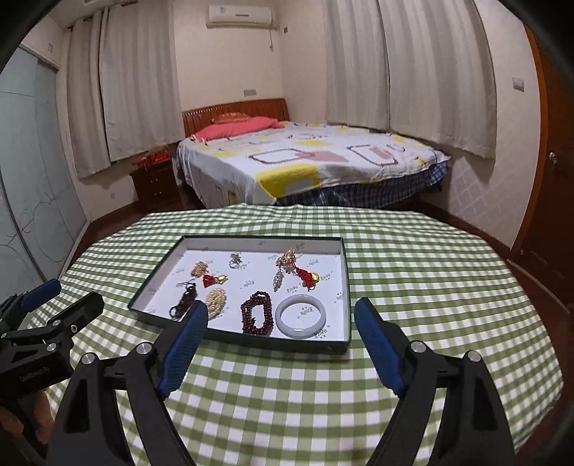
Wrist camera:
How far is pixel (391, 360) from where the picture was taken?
2.8 inches or so.
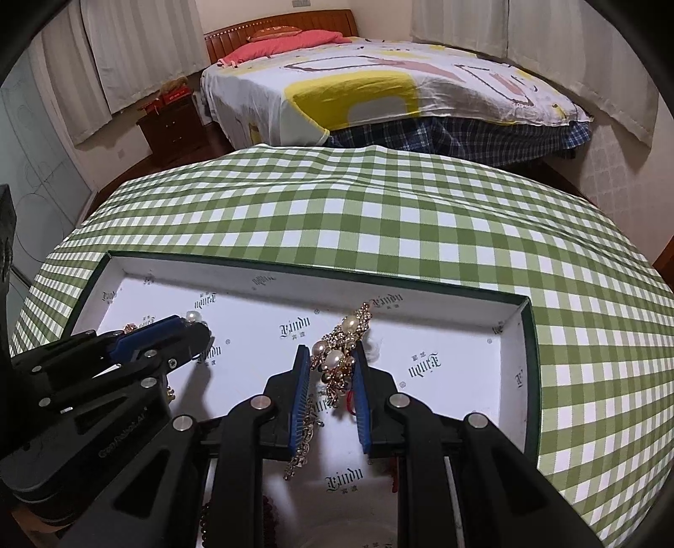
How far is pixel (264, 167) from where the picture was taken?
11.1 inches or so.
